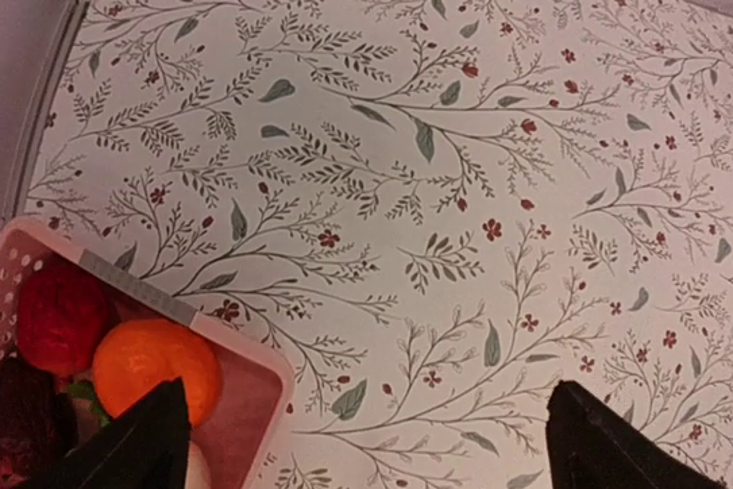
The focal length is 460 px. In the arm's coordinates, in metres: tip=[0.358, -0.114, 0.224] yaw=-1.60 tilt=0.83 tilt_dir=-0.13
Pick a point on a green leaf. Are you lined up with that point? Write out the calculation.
Green leaf: pixel (346, 407)
Where the gripper would land if it went straight down: (333, 372)
Gap right in the picture: about 0.010 m
Gap up in the picture: about -0.025 m
Picture right, in the arm's axes = (cos(yaw), sin(yaw)) = (cos(-1.60), sin(-1.60)) = (-0.029, -1.000)
Picture up, in the arm's axes = (-sin(yaw), cos(yaw)) = (1.000, -0.029)
Move = gap right * picture right + gap up * picture up = 0.010 * (-0.029, -1.000) + (-0.025) * (1.000, -0.029) = (-0.025, -0.009) m
Goal = tip + move = (0.358, -0.114) + (-0.025, -0.009) = (0.333, -0.123) m
Distance to move = sqrt((-0.025)^2 + (-0.009)^2) = 0.027 m
Lined up (within 0.02 m)? 0.027 >= 0.02, so no
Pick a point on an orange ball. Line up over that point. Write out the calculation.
Orange ball: pixel (145, 353)
Where the gripper would land if it went straight down: (333, 372)
Gap right in the picture: about -0.113 m
Gap up in the picture: about 0.006 m
Picture right, in the arm's axes = (cos(yaw), sin(yaw)) = (cos(-1.60), sin(-1.60)) = (-0.029, -1.000)
Picture up, in the arm's axes = (-sin(yaw), cos(yaw)) = (1.000, -0.029)
Move = gap right * picture right + gap up * picture up = -0.113 * (-0.029, -1.000) + 0.006 * (1.000, -0.029) = (0.009, 0.113) m
Goal = tip + move = (0.358, -0.114) + (0.009, 0.113) = (0.367, -0.001) m
Distance to move = sqrt(0.009^2 + 0.113^2) = 0.113 m
Already lined up (within 0.02 m)? 0.113 >= 0.02, so no
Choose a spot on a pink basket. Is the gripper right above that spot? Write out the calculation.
Pink basket: pixel (234, 436)
Where the gripper would land if it went straight down: (333, 372)
Gap right in the picture: about -0.069 m
Gap up in the picture: about -0.050 m
Picture right, in the arm's axes = (cos(yaw), sin(yaw)) = (cos(-1.60), sin(-1.60)) = (-0.029, -1.000)
Picture up, in the arm's axes = (-sin(yaw), cos(yaw)) = (1.000, -0.029)
Move = gap right * picture right + gap up * picture up = -0.069 * (-0.029, -1.000) + (-0.050) * (1.000, -0.029) = (-0.048, 0.070) m
Goal = tip + move = (0.358, -0.114) + (-0.048, 0.070) = (0.310, -0.044) m
Distance to move = sqrt((-0.048)^2 + 0.070^2) = 0.085 m
Lined up (within 0.02 m)? 0.085 >= 0.02, so no
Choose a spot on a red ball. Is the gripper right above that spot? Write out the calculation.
Red ball: pixel (64, 308)
Where the gripper would land if it went straight down: (333, 372)
Gap right in the picture: about -0.172 m
Gap up in the picture: about 0.026 m
Picture right, in the arm's axes = (cos(yaw), sin(yaw)) = (cos(-1.60), sin(-1.60)) = (-0.029, -1.000)
Picture up, in the arm's axes = (-sin(yaw), cos(yaw)) = (1.000, -0.029)
Move = gap right * picture right + gap up * picture up = -0.172 * (-0.029, -1.000) + 0.026 * (1.000, -0.029) = (0.031, 0.171) m
Goal = tip + move = (0.358, -0.114) + (0.031, 0.171) = (0.389, 0.057) m
Distance to move = sqrt(0.031^2 + 0.171^2) = 0.174 m
Lined up (within 0.02 m)? 0.174 >= 0.02, so no
